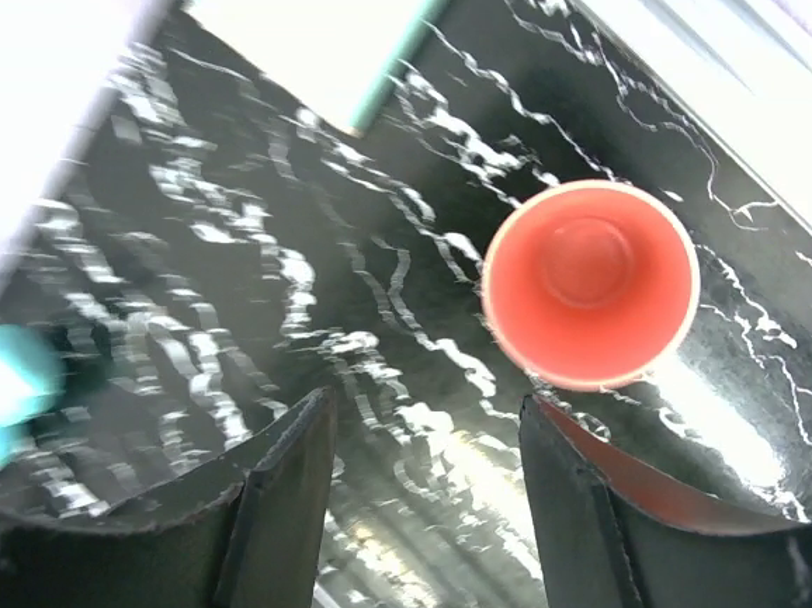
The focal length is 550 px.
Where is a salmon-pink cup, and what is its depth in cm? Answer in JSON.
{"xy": [592, 271], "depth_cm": 34.3}
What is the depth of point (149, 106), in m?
0.410
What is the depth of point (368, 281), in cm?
39.2
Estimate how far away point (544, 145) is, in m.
0.343
